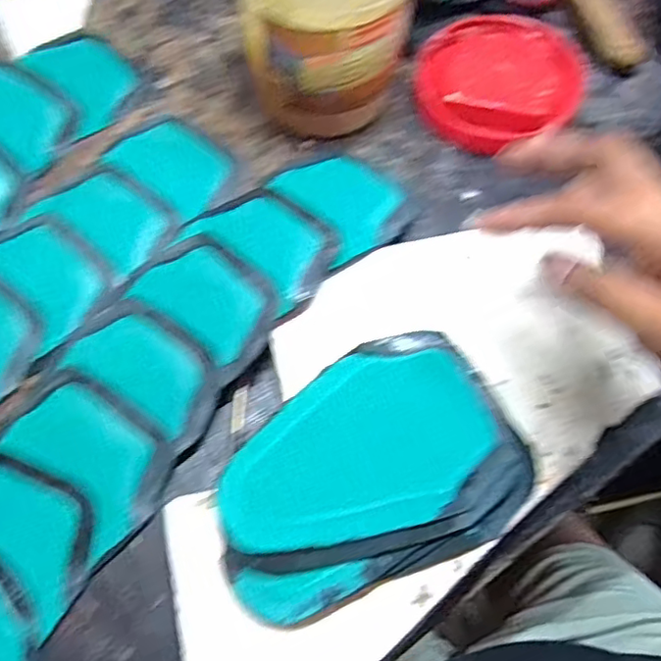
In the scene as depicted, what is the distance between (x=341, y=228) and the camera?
15.23 inches

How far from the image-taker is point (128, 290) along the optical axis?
38.6 centimetres

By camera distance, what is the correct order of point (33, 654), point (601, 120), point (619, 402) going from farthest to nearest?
point (601, 120)
point (619, 402)
point (33, 654)

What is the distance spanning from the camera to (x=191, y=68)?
1.592 ft

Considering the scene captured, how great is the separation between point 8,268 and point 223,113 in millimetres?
201

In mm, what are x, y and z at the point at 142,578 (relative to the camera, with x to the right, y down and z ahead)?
(-106, 140, 319)

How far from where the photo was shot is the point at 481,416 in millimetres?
326

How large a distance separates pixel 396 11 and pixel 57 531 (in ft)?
1.222

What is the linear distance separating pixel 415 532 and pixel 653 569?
928 mm

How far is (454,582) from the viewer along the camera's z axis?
0.305 metres

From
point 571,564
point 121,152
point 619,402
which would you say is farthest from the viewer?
point 571,564

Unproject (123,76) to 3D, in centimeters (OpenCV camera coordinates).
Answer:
(-16.8, -20.5, 47.2)

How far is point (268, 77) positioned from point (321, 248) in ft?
0.437

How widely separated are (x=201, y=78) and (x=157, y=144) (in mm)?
77

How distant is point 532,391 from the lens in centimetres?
35.3

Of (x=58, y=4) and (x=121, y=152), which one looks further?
(x=58, y=4)

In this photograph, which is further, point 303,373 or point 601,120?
point 601,120

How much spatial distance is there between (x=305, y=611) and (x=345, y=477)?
7.0cm

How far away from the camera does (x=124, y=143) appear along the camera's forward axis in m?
0.449

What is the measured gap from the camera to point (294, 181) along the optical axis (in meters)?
0.420

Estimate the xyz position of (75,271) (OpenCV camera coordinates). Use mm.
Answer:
(-175, -41, 393)

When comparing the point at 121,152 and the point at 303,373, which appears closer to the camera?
the point at 303,373

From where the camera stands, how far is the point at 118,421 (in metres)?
0.341
